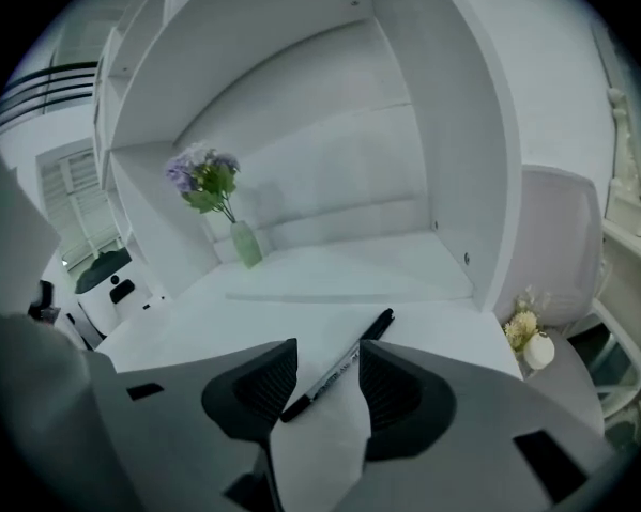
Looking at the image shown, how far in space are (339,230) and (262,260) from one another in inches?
8.96

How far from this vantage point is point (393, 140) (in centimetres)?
26.6

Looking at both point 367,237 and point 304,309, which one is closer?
point 304,309

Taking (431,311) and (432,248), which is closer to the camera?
(431,311)

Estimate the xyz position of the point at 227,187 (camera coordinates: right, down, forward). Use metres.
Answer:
(-0.191, -0.142, 0.291)

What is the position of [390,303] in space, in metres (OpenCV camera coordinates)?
(0.088, 0.059, 0.188)

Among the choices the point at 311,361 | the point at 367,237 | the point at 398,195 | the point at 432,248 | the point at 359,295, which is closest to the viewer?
the point at 311,361

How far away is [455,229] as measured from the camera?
19.2 cm

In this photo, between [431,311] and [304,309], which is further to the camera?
[304,309]

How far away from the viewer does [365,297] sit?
209 millimetres

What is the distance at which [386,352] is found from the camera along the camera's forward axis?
0.082 m

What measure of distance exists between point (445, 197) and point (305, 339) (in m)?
0.291

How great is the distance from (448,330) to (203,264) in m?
0.692

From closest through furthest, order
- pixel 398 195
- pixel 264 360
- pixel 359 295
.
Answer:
pixel 264 360
pixel 359 295
pixel 398 195

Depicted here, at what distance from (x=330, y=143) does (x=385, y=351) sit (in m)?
0.375

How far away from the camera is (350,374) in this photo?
0.128m

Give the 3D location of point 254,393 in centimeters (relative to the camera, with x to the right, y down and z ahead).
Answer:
(-3.2, 6.5, 5.8)

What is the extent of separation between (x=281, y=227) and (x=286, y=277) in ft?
0.555

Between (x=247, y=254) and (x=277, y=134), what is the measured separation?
1.010ft

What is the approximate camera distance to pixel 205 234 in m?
0.541

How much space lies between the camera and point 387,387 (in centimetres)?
6.8

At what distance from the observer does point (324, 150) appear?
0.317m

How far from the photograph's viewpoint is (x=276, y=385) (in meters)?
0.077
